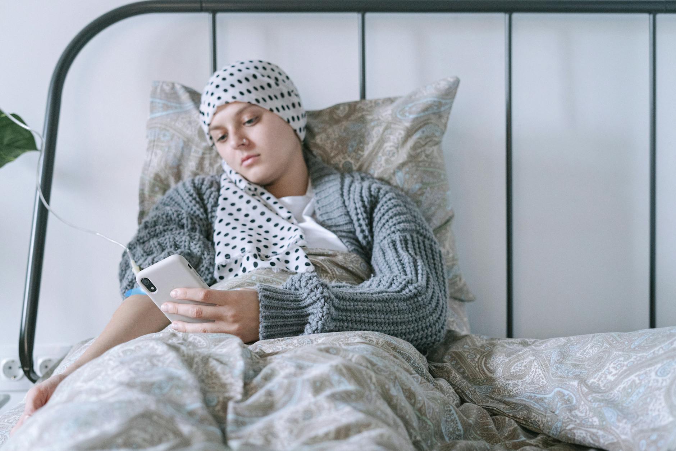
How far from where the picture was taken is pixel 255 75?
1.13 metres

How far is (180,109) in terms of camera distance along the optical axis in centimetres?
124

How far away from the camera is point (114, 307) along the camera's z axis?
136cm

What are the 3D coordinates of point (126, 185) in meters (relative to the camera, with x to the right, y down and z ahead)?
(-0.53, -0.10, 1.35)

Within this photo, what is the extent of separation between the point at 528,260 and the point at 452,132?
0.37m

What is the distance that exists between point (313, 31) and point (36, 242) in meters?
0.80

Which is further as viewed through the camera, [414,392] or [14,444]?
[414,392]

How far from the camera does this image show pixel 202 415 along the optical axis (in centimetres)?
49

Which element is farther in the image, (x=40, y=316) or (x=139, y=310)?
(x=40, y=316)

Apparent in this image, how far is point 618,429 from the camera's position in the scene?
636 mm

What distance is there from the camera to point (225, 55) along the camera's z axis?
1.34 metres

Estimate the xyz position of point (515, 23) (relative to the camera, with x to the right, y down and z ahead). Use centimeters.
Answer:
(43, -49, 133)

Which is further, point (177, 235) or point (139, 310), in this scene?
point (177, 235)

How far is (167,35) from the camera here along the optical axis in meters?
1.33

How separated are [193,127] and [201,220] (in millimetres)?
241

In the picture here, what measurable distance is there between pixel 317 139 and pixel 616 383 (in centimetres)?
79

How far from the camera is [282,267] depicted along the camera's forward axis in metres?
1.00

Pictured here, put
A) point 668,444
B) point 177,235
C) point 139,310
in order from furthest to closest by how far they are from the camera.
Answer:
1. point 177,235
2. point 139,310
3. point 668,444

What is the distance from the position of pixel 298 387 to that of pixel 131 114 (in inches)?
40.7

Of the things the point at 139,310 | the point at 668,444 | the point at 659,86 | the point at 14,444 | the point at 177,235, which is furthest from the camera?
the point at 659,86

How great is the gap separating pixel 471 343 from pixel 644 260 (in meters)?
0.67

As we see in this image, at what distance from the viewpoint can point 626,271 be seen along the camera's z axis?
135 centimetres

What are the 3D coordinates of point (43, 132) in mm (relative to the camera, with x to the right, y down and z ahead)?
(-655, -207, 1212)
